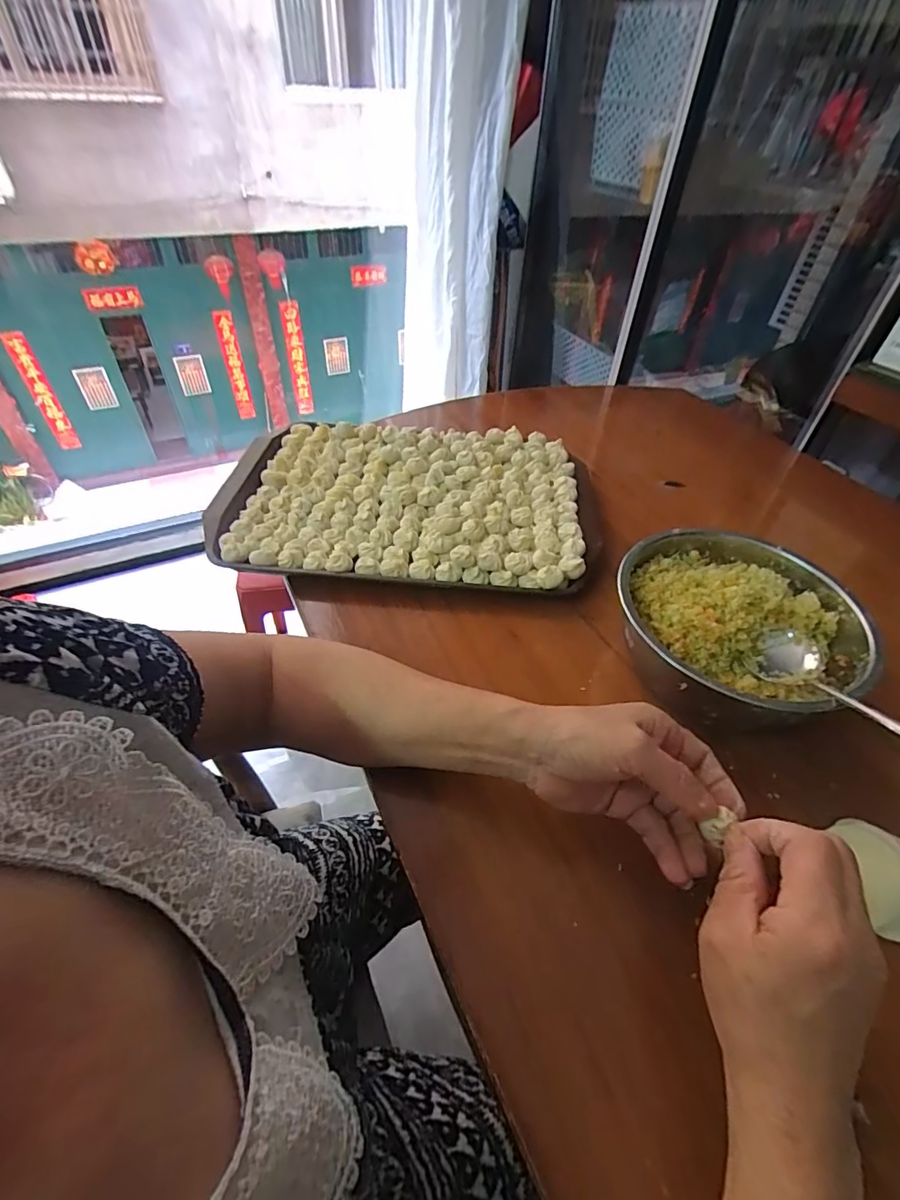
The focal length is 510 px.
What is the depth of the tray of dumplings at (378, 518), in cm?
57.9
